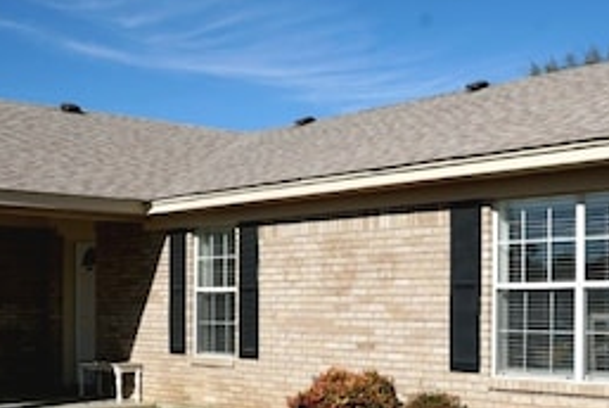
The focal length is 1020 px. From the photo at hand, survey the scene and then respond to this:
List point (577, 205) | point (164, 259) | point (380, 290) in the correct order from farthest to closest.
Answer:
point (164, 259), point (380, 290), point (577, 205)

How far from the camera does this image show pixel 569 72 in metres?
13.3

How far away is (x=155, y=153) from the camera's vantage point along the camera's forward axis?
17.8m

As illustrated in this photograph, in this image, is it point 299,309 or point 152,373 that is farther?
point 152,373

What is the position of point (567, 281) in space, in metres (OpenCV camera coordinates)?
(2.44, 0.71, 9.30)

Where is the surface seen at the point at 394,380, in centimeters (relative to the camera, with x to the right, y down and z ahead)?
(98, 193, 1107)

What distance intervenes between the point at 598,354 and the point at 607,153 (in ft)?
6.06

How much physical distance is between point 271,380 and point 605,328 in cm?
516

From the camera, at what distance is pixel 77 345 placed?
55.7 feet

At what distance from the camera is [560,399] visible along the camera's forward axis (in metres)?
9.19

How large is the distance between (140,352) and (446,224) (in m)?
6.40

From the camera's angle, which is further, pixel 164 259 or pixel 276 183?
pixel 164 259

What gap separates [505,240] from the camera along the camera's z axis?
10.0 meters

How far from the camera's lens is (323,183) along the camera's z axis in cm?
1182

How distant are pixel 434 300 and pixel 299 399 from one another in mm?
1936

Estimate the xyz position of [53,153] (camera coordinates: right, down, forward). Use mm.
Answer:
(-3725, -727, 16134)

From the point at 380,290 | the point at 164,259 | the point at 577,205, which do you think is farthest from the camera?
the point at 164,259

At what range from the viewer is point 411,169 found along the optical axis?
34.8 ft

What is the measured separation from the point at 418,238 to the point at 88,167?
6525 millimetres

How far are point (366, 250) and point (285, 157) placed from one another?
11.0 ft

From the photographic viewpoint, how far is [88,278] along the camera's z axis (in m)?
17.0

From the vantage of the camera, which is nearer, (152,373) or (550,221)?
(550,221)

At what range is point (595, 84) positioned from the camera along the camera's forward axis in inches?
464
